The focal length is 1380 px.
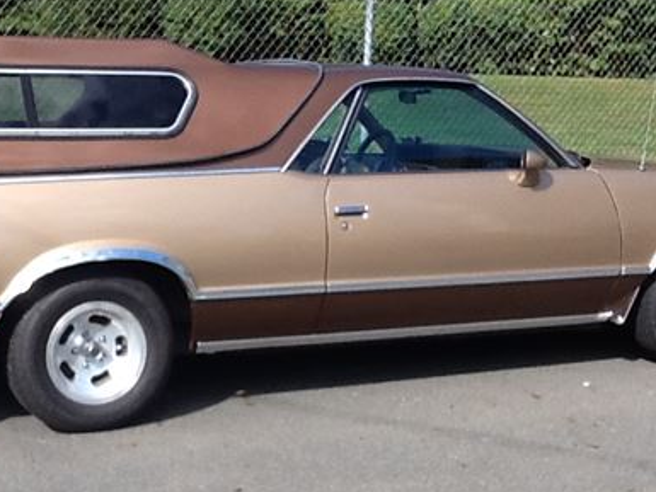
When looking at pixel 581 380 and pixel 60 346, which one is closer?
pixel 60 346

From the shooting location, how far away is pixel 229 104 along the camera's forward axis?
621cm

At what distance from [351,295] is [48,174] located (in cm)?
151

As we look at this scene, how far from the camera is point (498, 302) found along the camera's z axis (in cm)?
677

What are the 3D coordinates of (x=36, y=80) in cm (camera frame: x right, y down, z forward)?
(-124, -71, 587)

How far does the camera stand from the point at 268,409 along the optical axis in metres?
6.41

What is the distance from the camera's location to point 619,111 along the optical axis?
742 inches

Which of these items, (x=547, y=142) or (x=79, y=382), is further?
(x=547, y=142)

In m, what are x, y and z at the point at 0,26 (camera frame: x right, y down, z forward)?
(-2.84, -1.91, 11.93)

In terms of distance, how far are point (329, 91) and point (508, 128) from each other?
40.5 inches

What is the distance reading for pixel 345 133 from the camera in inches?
253

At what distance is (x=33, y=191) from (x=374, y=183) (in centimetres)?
162

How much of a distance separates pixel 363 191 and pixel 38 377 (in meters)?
1.71

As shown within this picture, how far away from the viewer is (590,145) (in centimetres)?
1548

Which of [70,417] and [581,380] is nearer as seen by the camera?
[70,417]

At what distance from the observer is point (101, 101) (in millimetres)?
6011

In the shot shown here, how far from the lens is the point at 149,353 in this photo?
601cm

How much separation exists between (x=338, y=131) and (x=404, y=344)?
1.72m

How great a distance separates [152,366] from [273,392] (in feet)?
2.83

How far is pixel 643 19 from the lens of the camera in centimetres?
2262

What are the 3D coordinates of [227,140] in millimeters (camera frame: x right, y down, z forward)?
(-447, -470, 6151)
